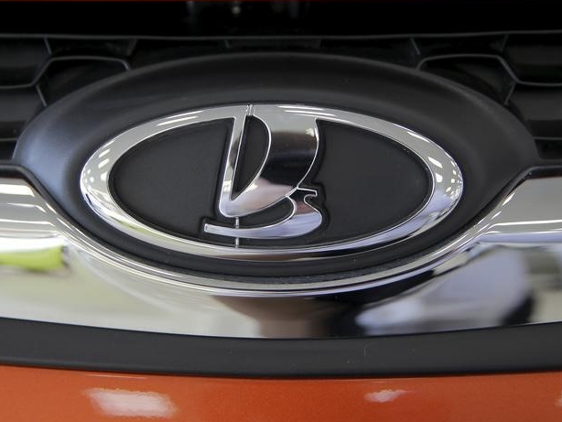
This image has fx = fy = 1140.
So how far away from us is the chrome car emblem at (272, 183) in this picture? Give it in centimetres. 44.5 cm
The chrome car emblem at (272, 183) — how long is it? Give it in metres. 0.148 m
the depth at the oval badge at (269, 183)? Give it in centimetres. 44.5 cm
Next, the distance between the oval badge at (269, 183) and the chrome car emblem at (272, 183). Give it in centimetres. 0.1 cm
